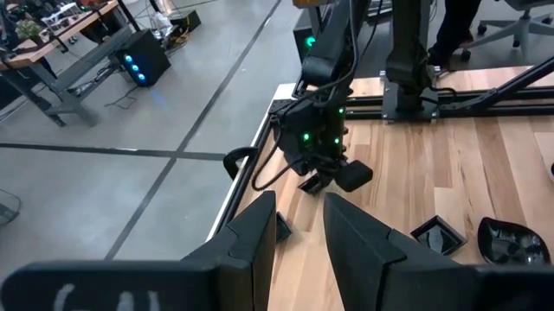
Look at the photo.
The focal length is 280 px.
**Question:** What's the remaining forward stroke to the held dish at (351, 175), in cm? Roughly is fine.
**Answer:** 34

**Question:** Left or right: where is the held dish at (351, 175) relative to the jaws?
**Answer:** right

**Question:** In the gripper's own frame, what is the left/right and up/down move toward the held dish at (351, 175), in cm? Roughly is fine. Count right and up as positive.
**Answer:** 11, -13

